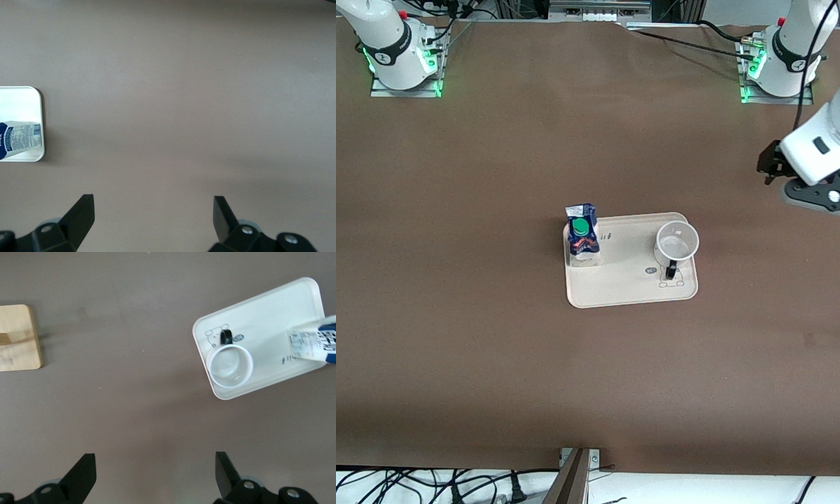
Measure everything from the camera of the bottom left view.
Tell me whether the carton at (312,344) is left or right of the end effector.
Right!
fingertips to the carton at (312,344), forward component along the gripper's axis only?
It's 28.2 centimeters.
